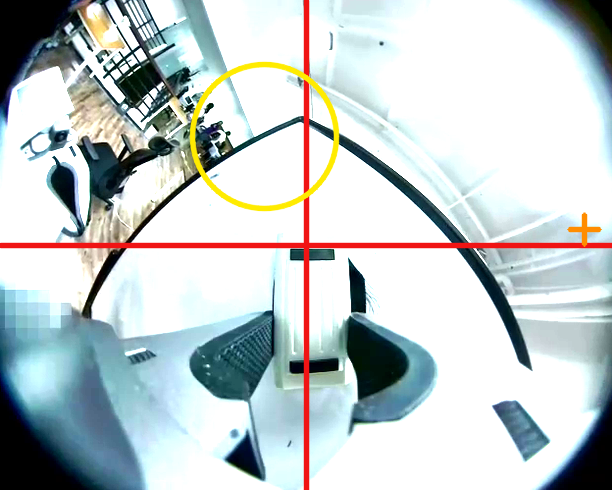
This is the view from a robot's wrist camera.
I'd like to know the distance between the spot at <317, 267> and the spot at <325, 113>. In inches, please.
147.0
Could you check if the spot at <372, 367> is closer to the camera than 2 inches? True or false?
False.
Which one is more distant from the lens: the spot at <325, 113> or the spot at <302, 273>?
spot at <325, 113>
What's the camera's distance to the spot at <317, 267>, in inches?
3.9
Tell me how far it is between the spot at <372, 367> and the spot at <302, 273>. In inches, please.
2.8
